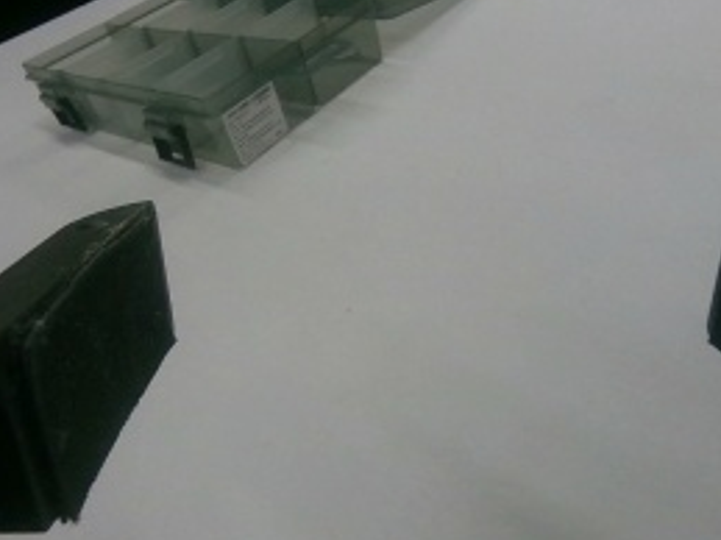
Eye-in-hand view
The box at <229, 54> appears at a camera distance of 336 mm.
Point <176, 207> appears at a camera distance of 299 mm.
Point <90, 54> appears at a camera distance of 416 mm.
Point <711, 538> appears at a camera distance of 133 mm.
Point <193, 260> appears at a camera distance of 264 mm.
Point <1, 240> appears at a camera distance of 318 mm.
